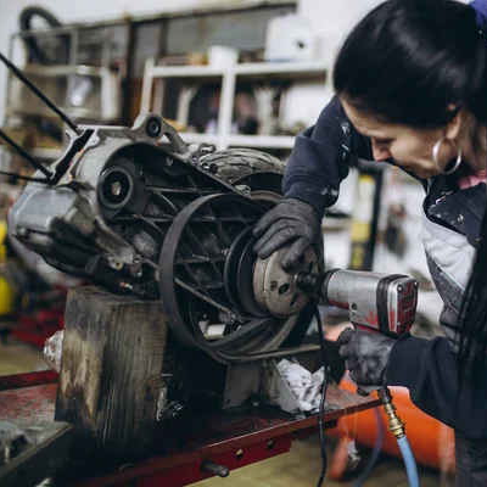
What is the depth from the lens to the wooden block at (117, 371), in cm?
96.8
